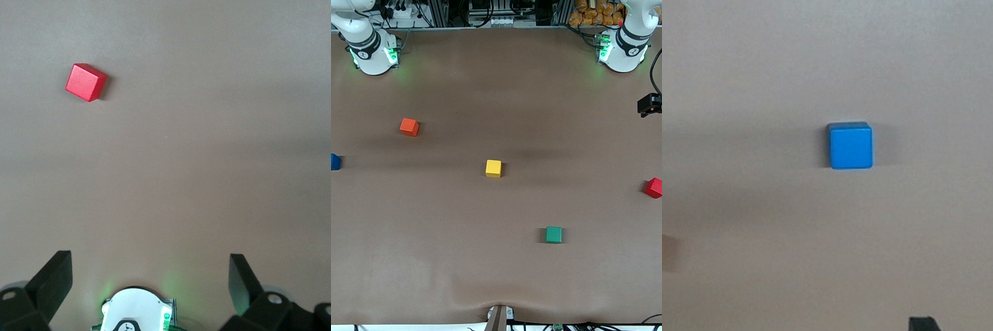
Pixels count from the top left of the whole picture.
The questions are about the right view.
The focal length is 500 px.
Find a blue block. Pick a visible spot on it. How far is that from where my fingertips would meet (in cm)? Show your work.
Where the fingertips would meet: at (762, 326), depth ≈ 16.4 cm
Blue block: at (849, 144), depth ≈ 59.1 cm
Ahead = object depth - fingertip depth = 59.1 - 16.4 = 42.7 cm
Right of the fingertips ≈ 7.5 cm
Down from the fingertips ≈ -6.0 cm
Straight-line distance = √(ahead² + right² + down²) = √(42.7² + 7.5² + (-6.0)²) = 43.8 cm
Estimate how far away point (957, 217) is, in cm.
65.7
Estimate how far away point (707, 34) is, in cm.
61.8
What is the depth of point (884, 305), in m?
0.684
